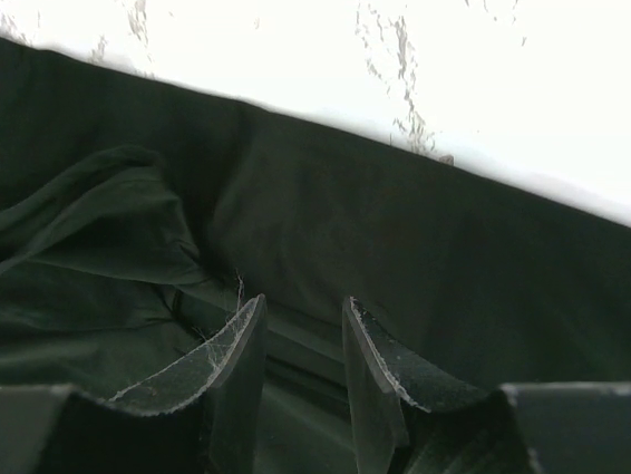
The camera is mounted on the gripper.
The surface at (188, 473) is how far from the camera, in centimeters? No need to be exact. About 6 centimeters from the camera.
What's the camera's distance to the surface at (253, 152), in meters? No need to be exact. Close to 0.22 meters.
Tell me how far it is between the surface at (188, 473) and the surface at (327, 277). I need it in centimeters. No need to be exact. ~17 centimeters
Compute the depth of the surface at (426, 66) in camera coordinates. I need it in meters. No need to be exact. Approximately 0.20 meters.
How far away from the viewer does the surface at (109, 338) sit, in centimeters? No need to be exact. 26 centimeters.
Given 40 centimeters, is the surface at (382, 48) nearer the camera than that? yes
